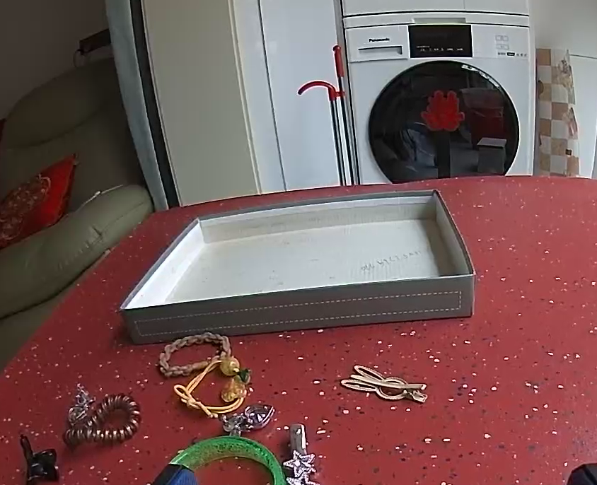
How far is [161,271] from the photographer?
43.8 cm

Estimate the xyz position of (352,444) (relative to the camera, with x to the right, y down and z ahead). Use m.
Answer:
(0.028, 0.113, 0.224)

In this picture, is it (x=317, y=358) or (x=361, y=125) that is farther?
(x=361, y=125)

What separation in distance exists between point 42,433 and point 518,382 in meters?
0.361

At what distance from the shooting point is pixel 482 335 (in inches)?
11.43

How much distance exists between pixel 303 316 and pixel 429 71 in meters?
1.214

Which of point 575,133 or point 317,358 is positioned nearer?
point 317,358

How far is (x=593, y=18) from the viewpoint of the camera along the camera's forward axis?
1216 millimetres

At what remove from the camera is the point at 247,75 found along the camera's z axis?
1198mm

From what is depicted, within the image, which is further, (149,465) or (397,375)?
(397,375)

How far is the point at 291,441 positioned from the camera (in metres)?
0.225

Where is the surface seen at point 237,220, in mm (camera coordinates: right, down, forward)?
(-76, -28, 537)

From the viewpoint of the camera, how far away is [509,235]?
0.437m

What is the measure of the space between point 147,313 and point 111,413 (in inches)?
3.62

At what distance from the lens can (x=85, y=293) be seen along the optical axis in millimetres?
514

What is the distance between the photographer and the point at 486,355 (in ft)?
0.884

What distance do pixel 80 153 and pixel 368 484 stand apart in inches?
67.10

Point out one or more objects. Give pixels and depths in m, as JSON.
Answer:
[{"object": "gold hair clip", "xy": [385, 386], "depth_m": 0.258}, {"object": "grey tray", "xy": [300, 307], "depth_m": 0.327}, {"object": "star hair clip", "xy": [302, 481], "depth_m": 0.197}]
